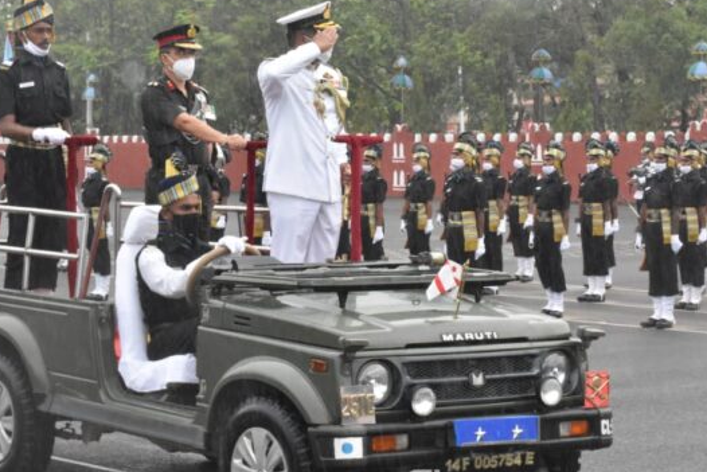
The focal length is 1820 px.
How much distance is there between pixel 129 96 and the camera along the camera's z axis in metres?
74.4

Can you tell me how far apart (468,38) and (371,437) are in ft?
167

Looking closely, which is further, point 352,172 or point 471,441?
point 352,172

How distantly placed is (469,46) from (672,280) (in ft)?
126

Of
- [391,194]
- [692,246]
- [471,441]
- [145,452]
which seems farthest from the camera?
[391,194]

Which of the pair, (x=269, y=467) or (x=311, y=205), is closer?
(x=269, y=467)

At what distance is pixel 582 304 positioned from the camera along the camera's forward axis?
22.4 m

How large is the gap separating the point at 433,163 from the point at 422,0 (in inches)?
335

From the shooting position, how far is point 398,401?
7.58 metres

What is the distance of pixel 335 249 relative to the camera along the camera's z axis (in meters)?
10.2

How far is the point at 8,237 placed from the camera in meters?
10.3

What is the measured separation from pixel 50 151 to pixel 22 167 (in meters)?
0.20

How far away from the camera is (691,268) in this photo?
22.0 metres

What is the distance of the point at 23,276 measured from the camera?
9.77 meters

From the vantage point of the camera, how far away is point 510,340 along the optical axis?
26.0 feet

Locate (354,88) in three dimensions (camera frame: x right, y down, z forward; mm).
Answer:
(24, -5179, 63494)

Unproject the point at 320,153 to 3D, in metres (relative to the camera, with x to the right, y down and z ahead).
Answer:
(-0.18, -0.45, 9.87)

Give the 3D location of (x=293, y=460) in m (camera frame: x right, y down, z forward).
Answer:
(-0.25, 0.92, 7.49)

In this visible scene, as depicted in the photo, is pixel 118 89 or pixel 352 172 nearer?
pixel 352 172

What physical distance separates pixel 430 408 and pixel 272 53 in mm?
57819

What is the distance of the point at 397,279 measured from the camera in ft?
26.9

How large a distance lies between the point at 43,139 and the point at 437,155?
4427cm

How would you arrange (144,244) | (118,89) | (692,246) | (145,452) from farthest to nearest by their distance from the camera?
(118,89), (692,246), (145,452), (144,244)
